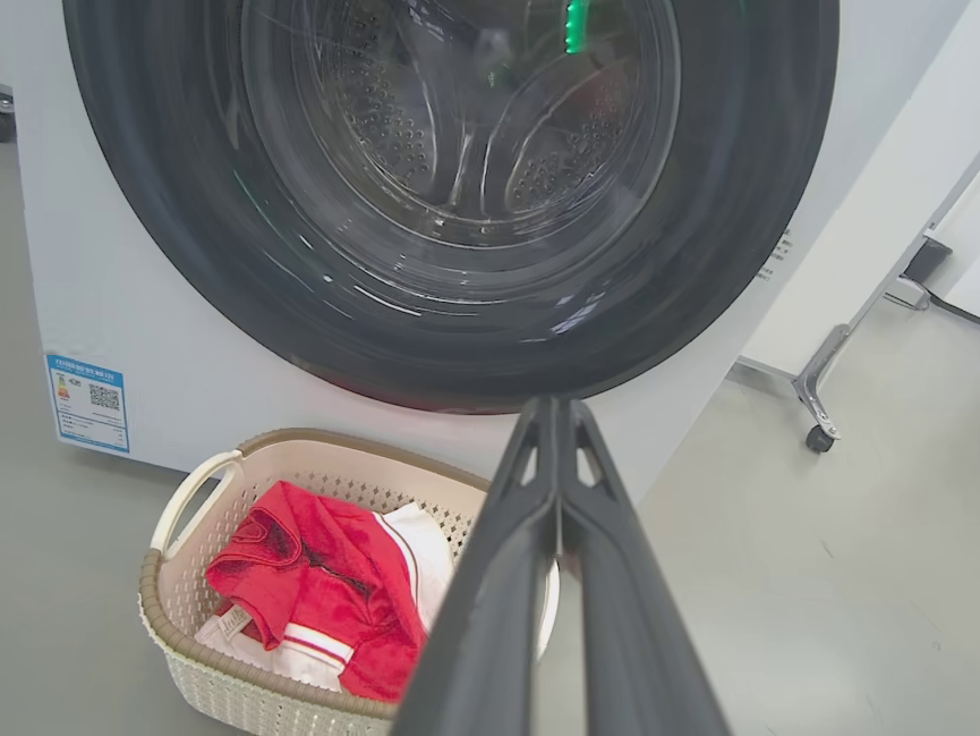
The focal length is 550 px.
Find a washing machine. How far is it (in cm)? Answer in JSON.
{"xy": [548, 189], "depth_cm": 45.0}
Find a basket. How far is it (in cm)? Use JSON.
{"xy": [347, 467], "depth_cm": 51.9}
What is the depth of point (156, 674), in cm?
41.1
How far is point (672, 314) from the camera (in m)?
0.410
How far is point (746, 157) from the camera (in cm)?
35.8
